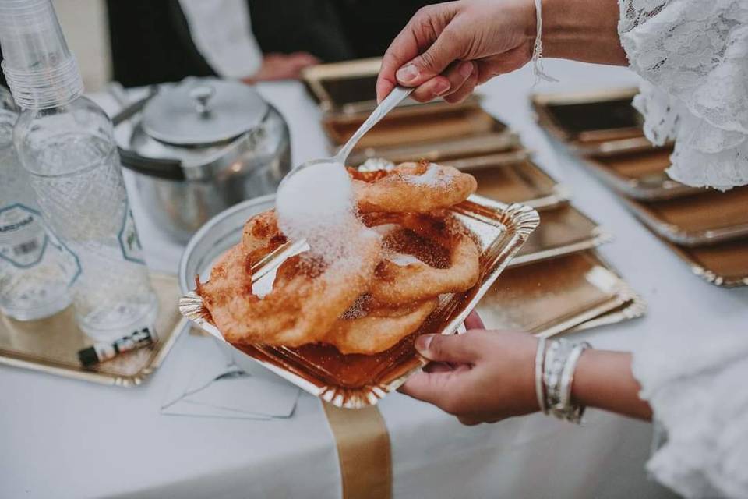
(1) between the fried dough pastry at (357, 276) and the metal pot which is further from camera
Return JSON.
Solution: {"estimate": "metal pot"}
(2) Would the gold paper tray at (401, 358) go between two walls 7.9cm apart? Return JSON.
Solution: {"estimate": false}
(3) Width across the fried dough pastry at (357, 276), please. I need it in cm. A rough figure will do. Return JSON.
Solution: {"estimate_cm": 14}
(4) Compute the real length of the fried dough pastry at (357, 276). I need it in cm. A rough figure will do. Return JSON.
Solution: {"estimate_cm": 21}
